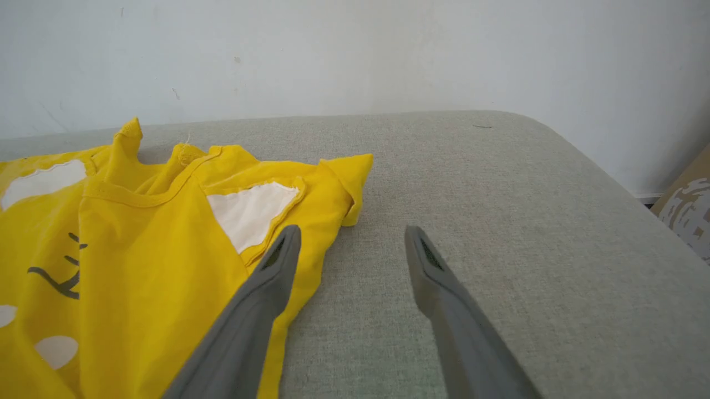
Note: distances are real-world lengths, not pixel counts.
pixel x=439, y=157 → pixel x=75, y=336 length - 28.8 cm
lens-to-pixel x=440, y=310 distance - 7.7 cm
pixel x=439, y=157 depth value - 26.8 cm
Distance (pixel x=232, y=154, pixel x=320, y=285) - 14.8 cm
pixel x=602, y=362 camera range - 12.9 cm
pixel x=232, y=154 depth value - 24.1 cm
